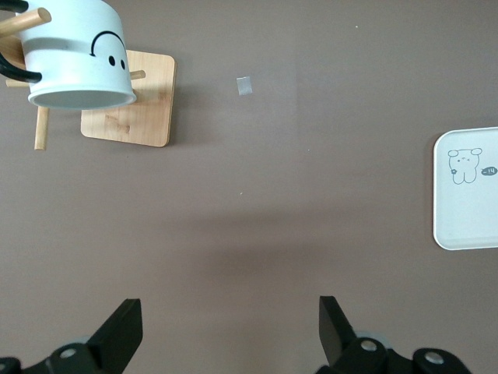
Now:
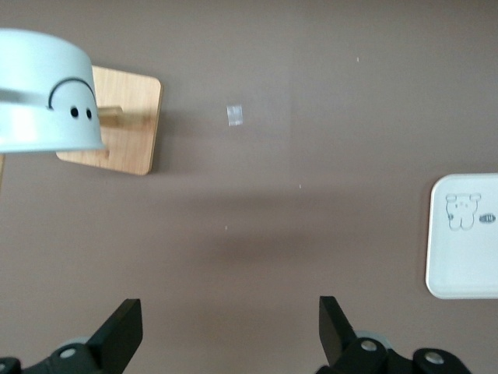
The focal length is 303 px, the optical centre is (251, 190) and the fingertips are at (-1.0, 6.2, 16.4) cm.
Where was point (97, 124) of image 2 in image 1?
[128, 75]
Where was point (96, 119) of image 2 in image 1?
[128, 71]
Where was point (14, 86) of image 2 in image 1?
[64, 36]
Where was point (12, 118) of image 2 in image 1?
[61, 63]
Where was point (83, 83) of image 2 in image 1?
[118, 38]
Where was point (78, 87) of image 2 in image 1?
[114, 40]
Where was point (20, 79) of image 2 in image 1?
[69, 29]
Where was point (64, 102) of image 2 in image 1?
[103, 50]
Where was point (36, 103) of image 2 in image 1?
[82, 50]
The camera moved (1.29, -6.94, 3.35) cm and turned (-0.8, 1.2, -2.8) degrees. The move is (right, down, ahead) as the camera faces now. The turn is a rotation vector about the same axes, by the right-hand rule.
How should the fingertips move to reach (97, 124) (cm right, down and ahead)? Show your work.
Same point in image 1: (128, 75)
Lens distortion: small
Without the rotation = (128, 75) rotated by (0.8, -1.2, 2.8) degrees = (126, 63)
Disparity in y = 63 - 124 = -61 px
Pixels from centre = 63 - 190 = -127 px
Depth = (focal length * move down - pixels from centre * move ahead) / disparity = (303 * (-6.94) - (-127) * 3.35) / (-61) = (-2102.82 - (-425.45)) / (-61) = -1677.37 / (-61) = 27.5 cm
Right of the camera ~ -14.1 cm
Down from the camera ~ -6.1 cm
Offset = (right, down, depth) - fingertips = (-14.1, -6.1, 27.5) - (-1.0, 6.2, 16.4) = (-13.1, -12.3, 11.1) cm
If I closed now, would that point be between the fingertips? no
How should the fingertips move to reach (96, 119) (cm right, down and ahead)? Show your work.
Same point in image 1: (128, 71)
Lens distortion: small
Without the rotation = (128, 71) rotated by (0.8, -1.2, 2.8) degrees = (126, 59)
Disparity in y = 59 - 119 = -60 px
Pixels from centre = 59 - 190 = -131 px
Depth = (focal length * move down - pixels from centre * move ahead) / disparity = (303 * (-6.94) - (-131) * 3.35) / (-60) = (-2102.82 - (-438.85)) / (-60) = -1663.97 / (-60) = 27.7 cm
Right of the camera ~ -14.4 cm
Down from the camera ~ -6.5 cm
Offset = (right, down, depth) - fingertips = (-14.4, -6.5, 27.7) - (-1.0, 6.2, 16.4) = (-13.4, -12.7, 11.3) cm
If I closed now, would that point be between the fingertips? no
